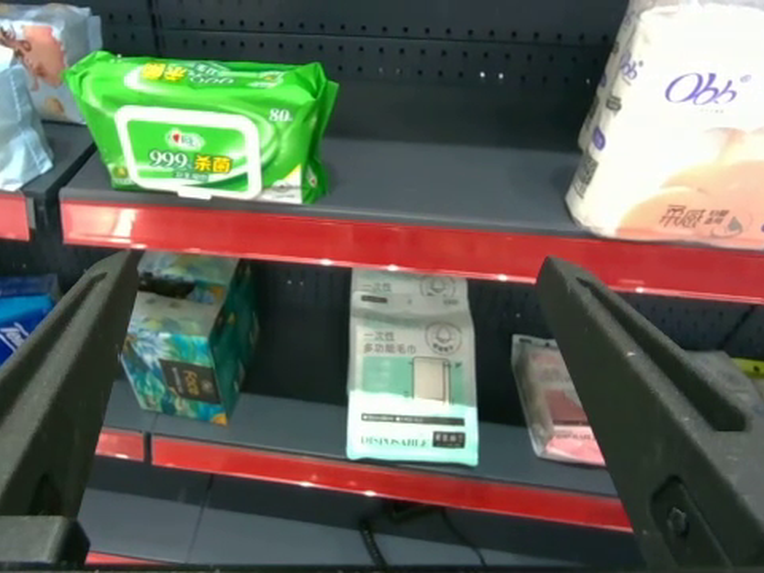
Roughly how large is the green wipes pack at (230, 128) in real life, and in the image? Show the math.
Actual size ~ 18.1 cm
Endpoints: (88, 121), (322, 134)
Apparent size = sqrt((322 - 88)**2 + (134 - 121)**2) = 234 px
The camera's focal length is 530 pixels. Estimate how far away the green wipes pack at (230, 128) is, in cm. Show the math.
Distance = focal length * actual size / apparent size = 530 * 18.1 / 234 = 41.0 cm
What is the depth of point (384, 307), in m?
0.74
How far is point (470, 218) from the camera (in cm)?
42.7
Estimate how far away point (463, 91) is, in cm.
62.6
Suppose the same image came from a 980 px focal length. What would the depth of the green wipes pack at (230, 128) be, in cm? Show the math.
Distance = focal length * actual size / apparent size = 980 * 18.1 / 234 = 75.8 cm
